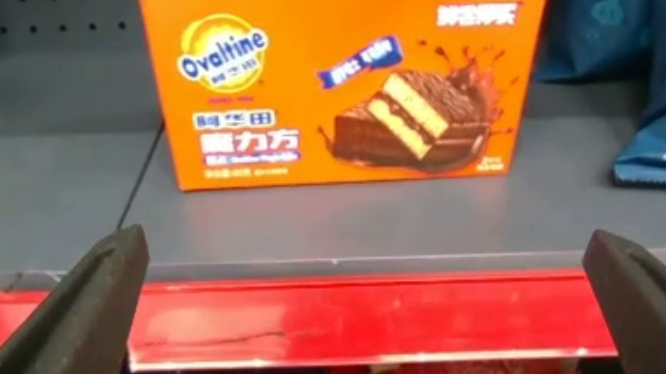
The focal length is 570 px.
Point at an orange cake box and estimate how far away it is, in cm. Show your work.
Location: (341, 63)
Endpoints: (156, 78), (531, 62)
Apparent span = √((531 - 156)² + (78 - 62)²) = 375 px
True span ≈ 17.8 cm
Distance from the camera = focal length · true span / apparent span = 570 · 17.8 / 375 = 27.1 cm
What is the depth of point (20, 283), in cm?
26.1
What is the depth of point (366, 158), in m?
0.299
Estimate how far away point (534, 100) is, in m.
0.382
